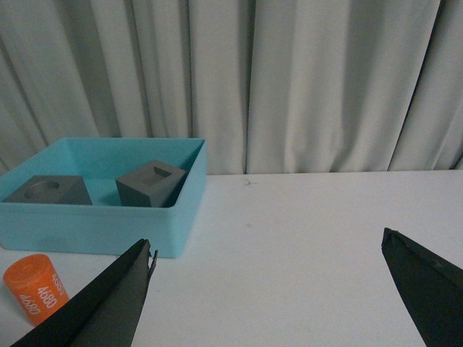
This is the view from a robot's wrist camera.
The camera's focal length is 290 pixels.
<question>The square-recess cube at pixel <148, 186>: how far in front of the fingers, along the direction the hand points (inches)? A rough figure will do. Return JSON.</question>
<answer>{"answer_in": 13}</answer>
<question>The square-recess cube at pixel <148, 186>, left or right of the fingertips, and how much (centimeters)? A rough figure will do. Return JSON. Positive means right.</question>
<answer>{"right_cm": -15}</answer>
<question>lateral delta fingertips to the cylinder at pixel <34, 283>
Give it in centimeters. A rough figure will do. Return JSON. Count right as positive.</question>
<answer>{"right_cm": -23}</answer>
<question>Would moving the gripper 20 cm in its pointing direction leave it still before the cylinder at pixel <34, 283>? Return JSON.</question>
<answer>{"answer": false}</answer>
